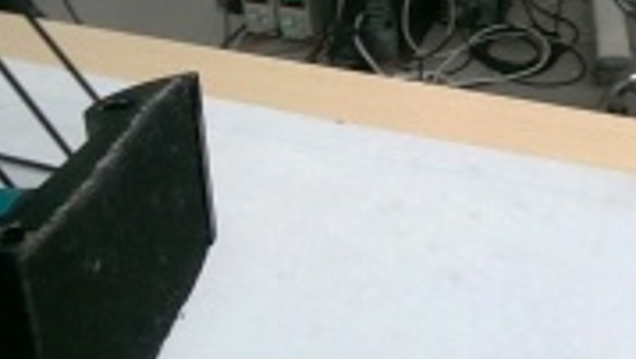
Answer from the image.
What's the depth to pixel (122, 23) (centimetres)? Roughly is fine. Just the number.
205
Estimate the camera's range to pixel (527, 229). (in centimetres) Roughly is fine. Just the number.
36
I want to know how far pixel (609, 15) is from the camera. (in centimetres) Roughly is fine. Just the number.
167
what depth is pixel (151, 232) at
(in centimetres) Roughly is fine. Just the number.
9
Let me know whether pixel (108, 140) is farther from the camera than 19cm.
No
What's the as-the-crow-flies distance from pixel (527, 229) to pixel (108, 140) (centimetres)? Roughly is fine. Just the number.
30
